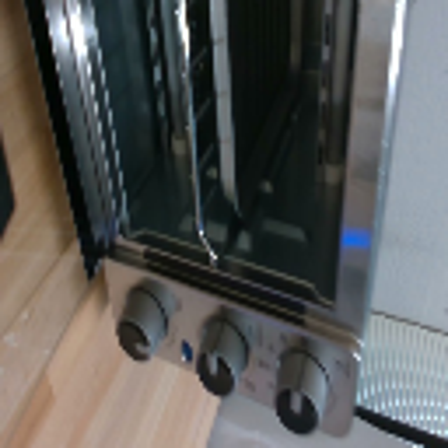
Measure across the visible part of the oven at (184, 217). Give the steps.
Real size: about 19.9 cm
Endpoints: (75, 217), (379, 217)
Size in pixels = 379 - 75 = 304 px
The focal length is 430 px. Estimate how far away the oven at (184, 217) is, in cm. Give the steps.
Distance from the camera = focal length * real size / size in pixels = 430 * 19.9 / 304 = 28.1 cm
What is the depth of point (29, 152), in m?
0.275
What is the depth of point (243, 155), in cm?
32.2
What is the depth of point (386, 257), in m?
1.118
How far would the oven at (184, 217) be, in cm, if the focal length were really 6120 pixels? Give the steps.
Distance from the camera = focal length * real size / size in pixels = 6120 * 19.9 / 304 = 400.6 cm
